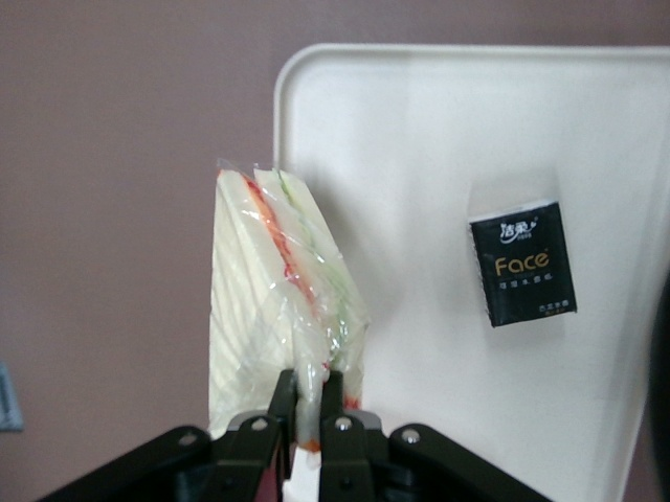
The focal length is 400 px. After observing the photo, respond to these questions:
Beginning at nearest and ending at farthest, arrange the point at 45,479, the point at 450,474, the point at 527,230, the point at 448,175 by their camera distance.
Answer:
1. the point at 450,474
2. the point at 527,230
3. the point at 448,175
4. the point at 45,479

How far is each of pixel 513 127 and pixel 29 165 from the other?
357 millimetres

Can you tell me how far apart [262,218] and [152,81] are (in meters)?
0.174

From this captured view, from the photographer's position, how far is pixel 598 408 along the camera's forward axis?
0.285 m

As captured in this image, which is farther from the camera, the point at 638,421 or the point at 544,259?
the point at 638,421

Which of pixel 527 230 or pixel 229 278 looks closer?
pixel 229 278

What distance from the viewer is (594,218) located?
259 mm

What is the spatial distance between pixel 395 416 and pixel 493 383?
7.8 cm

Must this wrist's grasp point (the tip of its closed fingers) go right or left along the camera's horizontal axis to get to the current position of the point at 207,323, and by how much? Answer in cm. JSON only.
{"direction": "left", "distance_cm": 9.4}

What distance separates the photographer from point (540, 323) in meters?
0.278

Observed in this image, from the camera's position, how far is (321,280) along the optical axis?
18.1 cm

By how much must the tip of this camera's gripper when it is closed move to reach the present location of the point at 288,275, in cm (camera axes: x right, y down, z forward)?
(-1.2, -4.3, 1.4)

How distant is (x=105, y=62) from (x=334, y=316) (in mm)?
259

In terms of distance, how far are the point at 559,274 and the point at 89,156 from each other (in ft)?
1.115

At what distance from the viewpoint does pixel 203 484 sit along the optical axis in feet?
0.256

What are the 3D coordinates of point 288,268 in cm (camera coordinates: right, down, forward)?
(-2.2, 0.7, 17.2)

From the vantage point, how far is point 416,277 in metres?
0.283

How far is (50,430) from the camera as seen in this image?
365 mm

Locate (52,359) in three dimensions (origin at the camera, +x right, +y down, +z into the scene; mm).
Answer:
(-250, 94, 348)

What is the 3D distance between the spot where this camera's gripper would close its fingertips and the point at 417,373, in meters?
0.162

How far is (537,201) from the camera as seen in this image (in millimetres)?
262

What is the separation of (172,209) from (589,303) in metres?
0.304

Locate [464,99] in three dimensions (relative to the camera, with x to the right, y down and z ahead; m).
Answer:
(0.080, -0.097, 0.256)

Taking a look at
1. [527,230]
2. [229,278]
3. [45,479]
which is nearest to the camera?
[229,278]

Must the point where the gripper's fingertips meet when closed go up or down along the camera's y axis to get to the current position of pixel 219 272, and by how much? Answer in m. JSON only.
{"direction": "up", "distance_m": 0.044}

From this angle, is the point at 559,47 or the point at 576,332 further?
the point at 576,332

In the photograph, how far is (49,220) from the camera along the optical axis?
319 mm
